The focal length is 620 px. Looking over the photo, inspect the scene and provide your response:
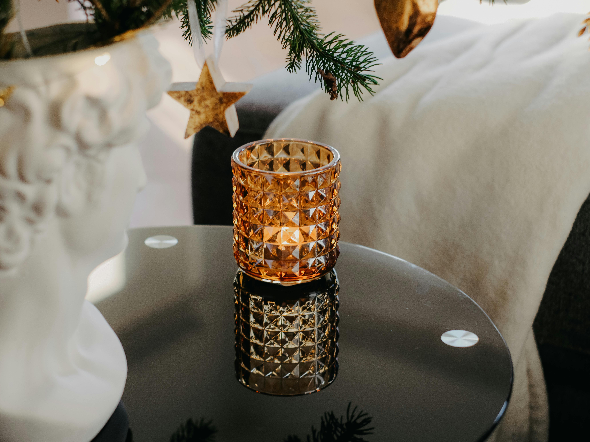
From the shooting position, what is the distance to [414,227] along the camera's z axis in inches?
40.1

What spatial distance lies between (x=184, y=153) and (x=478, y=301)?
1.48 m

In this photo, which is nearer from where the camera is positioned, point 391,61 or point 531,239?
point 531,239

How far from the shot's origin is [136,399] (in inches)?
20.0

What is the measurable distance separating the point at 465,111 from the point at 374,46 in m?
0.48

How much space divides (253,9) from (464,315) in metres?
0.36

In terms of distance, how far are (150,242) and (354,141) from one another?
1.46 feet

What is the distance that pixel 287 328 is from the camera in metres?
0.60

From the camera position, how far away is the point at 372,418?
19.2 inches

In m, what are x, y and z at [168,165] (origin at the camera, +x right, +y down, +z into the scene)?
(-0.44, -0.19, 2.16)

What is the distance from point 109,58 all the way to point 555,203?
2.48 feet

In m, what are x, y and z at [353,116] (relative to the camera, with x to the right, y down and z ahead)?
(0.10, -0.19, 1.10)

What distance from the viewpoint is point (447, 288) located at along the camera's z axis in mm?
685

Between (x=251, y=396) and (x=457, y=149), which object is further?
(x=457, y=149)

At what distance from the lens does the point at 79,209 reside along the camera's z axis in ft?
1.28

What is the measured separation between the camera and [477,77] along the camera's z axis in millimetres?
1111

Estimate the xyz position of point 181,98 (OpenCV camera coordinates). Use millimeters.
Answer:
(-114, -123, 623)

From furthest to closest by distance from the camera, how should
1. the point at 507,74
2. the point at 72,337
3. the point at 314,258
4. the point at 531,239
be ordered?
1. the point at 507,74
2. the point at 531,239
3. the point at 314,258
4. the point at 72,337

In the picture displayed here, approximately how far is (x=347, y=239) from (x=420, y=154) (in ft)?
0.64

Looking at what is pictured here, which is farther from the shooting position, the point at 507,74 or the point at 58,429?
the point at 507,74

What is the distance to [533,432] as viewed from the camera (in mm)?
932

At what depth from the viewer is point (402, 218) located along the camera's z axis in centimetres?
102

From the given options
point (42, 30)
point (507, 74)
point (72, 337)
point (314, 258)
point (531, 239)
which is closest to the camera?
point (42, 30)
